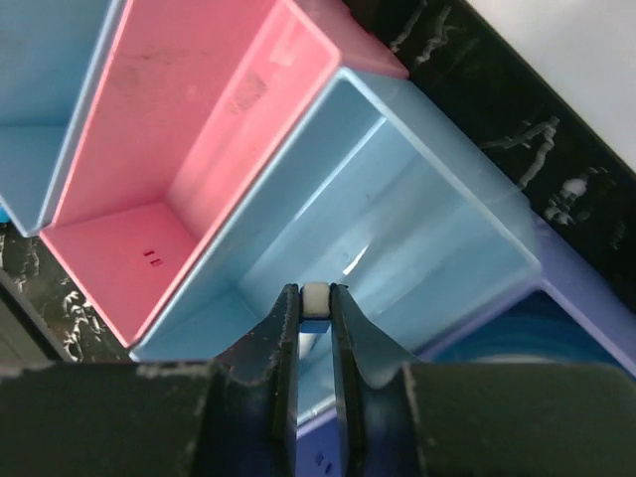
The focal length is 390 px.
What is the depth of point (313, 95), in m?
0.106
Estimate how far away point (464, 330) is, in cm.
10.9
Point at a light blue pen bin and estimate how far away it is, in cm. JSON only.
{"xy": [379, 201], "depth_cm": 18.3}
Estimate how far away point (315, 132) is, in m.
0.124
